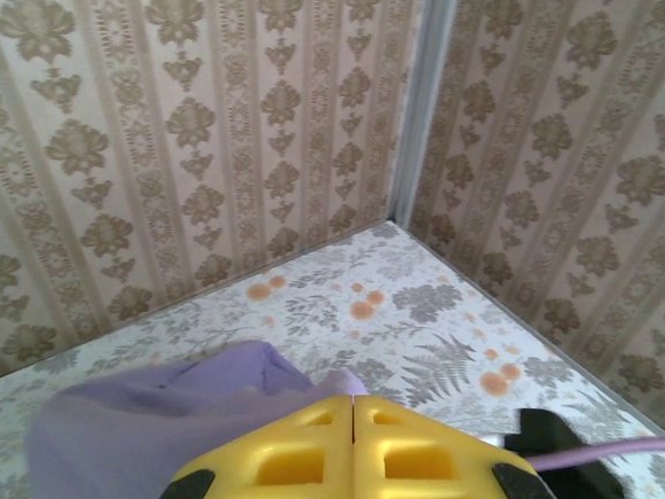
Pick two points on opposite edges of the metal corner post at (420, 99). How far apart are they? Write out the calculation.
Physical size ≈ 5.3 cm
Endpoints: (408, 97), (436, 103)
Size in the image = √((436 − 408)² + (103 − 97)²) = 29 px
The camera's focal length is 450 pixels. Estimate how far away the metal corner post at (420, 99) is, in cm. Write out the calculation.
Distance = focal length × physical size / size in the image = 450 × 5.3 / 29 = 82.2 cm
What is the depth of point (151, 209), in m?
0.639
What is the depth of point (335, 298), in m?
0.779
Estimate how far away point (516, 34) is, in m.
0.652
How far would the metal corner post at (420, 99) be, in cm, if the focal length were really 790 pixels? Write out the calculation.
Distance = focal length × physical size / size in the image = 790 × 5.3 / 29 = 144.4 cm
